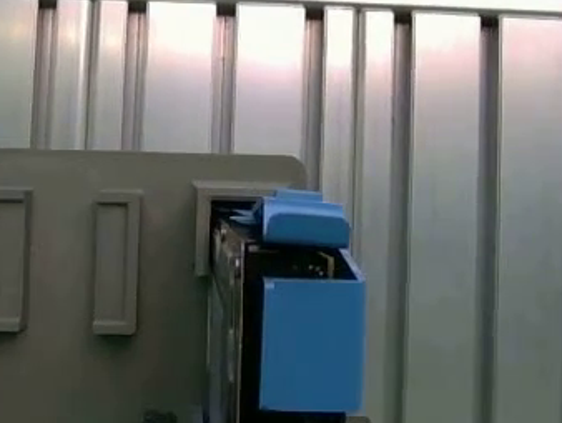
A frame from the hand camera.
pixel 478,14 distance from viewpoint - 298 mm.
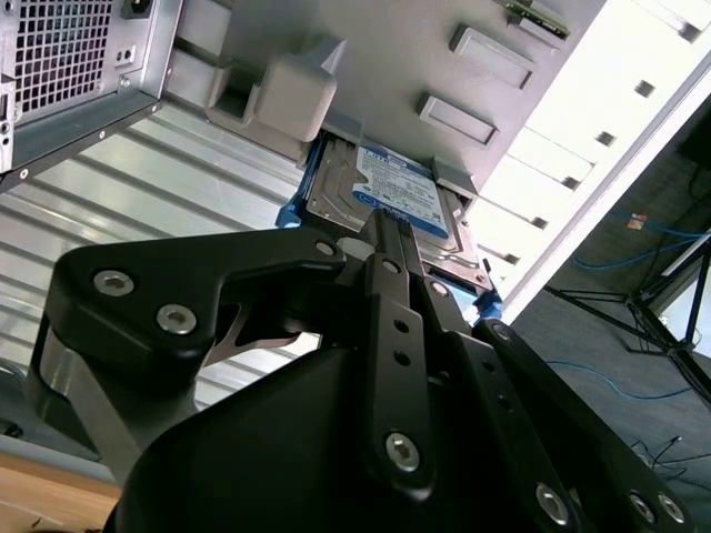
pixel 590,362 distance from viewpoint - 1530 mm.
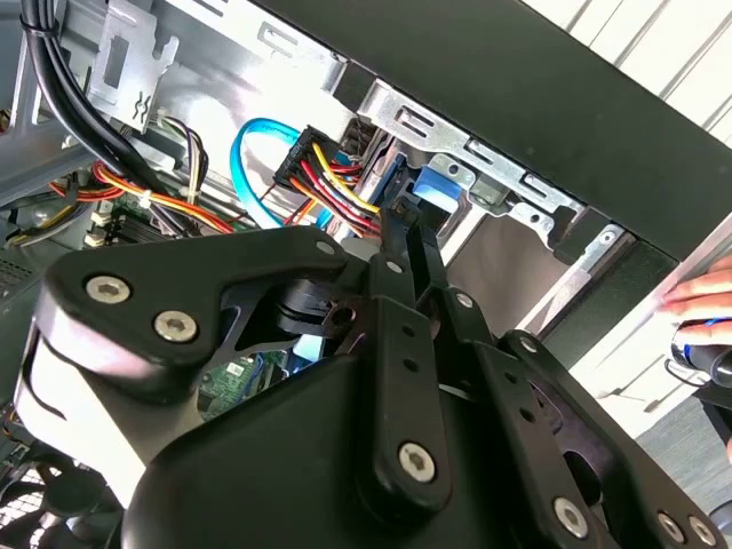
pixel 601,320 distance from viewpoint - 167 mm.
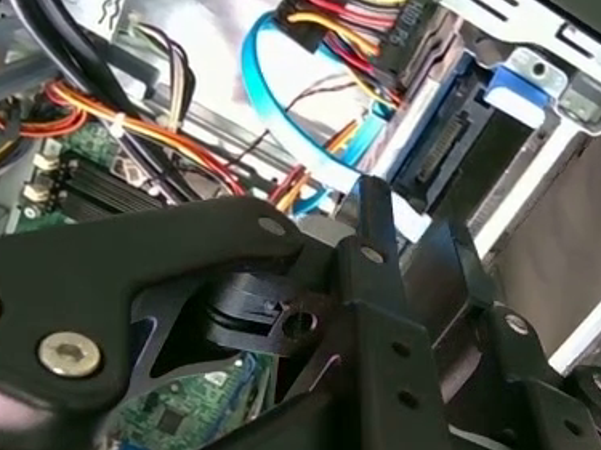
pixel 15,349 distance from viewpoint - 69 mm.
